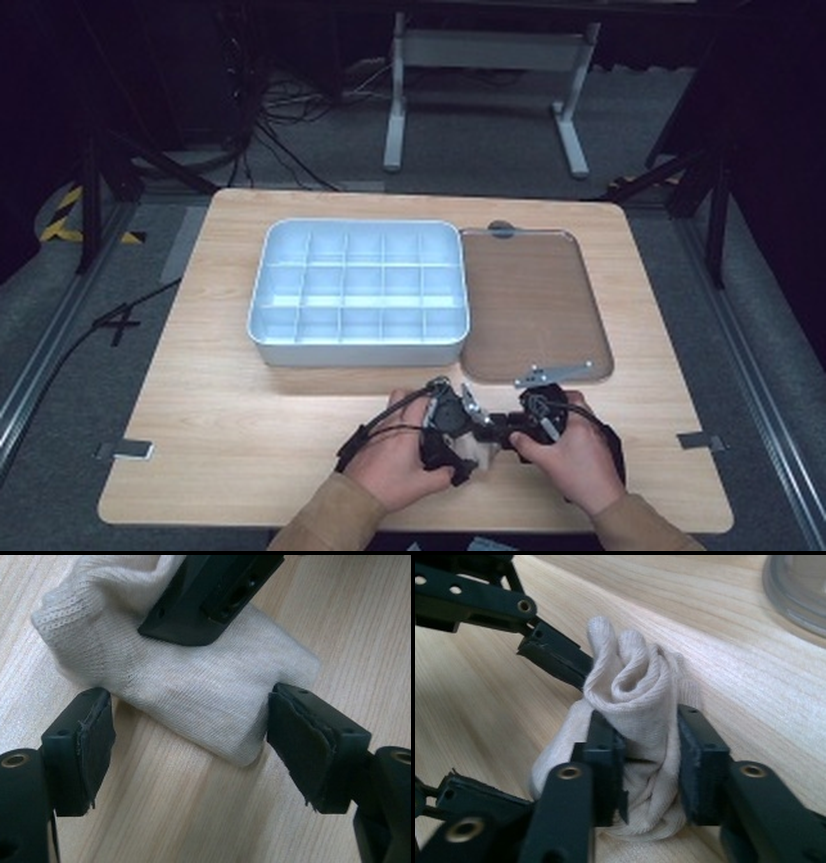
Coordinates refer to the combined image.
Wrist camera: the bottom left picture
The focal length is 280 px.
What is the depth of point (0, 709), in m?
0.106
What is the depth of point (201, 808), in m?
0.105
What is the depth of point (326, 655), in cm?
11.7
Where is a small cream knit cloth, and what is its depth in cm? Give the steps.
Location: (201, 690)
Endpoints: (69, 575), (265, 719)
Size in pixels = √((265 − 69)² + (719 − 575)²) = 243 px
Real size ≈ 7.1 cm
Depth = focal length × real size / size in pixels = 280 × 7.1 / 243 = 8.2 cm
